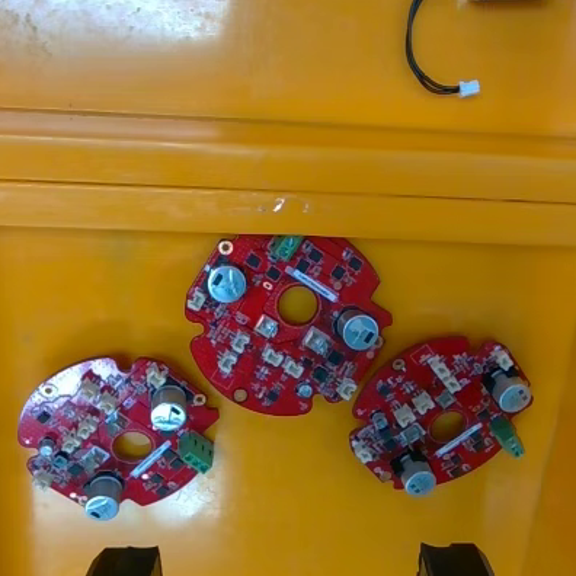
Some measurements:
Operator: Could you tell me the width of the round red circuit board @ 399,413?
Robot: About 8.9 centimeters
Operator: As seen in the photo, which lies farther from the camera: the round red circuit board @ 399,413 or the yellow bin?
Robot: The round red circuit board
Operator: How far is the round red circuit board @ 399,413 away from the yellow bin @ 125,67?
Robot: About 19.9 centimeters
